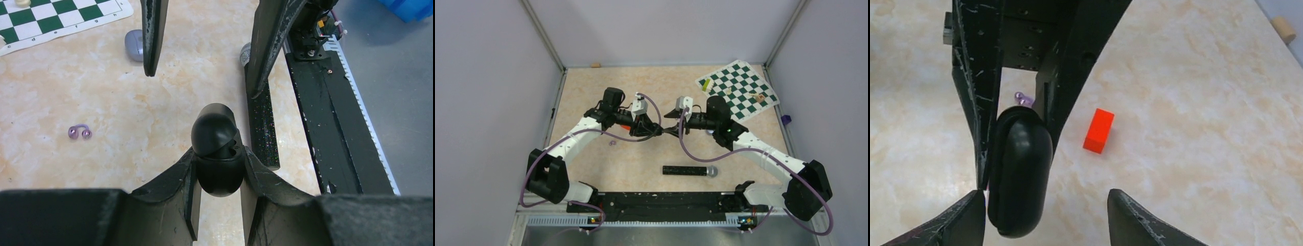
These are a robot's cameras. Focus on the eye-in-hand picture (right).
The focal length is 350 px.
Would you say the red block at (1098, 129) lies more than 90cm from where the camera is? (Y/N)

N

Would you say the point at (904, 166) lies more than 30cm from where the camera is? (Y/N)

Y

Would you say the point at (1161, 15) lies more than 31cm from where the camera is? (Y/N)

Y

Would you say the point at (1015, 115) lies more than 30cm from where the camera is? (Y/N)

N

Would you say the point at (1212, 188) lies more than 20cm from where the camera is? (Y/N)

Y

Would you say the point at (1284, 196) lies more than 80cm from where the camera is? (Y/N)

N

